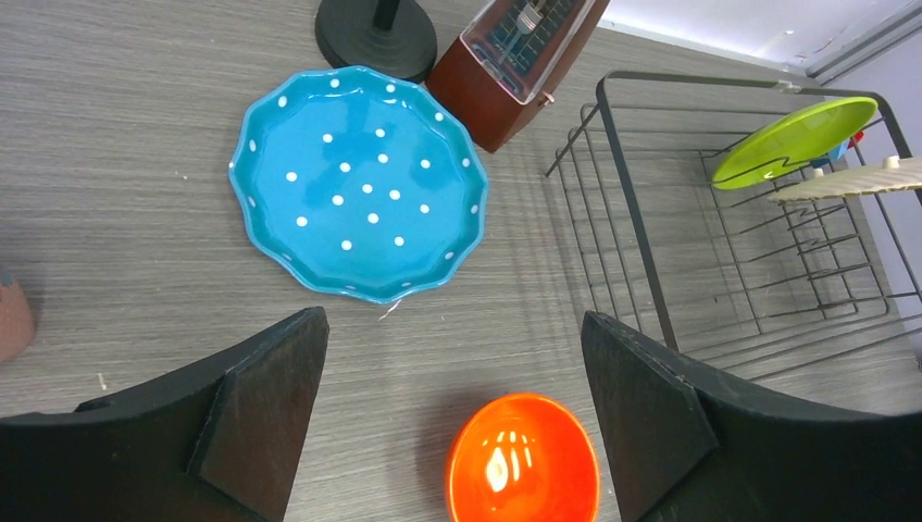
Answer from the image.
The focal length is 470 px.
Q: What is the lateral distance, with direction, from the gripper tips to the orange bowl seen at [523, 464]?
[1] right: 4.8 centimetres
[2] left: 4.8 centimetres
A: 1
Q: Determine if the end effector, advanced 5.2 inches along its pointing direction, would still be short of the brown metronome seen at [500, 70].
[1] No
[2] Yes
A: 2
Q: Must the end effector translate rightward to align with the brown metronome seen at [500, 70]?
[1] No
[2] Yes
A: 2
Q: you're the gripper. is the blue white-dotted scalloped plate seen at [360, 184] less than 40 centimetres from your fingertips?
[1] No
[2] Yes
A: 2
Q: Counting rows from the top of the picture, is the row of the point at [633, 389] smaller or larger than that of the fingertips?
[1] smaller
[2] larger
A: 2
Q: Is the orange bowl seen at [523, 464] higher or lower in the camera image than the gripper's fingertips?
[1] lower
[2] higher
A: 1
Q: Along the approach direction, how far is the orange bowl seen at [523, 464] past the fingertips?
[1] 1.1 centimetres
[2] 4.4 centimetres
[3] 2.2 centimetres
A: 3
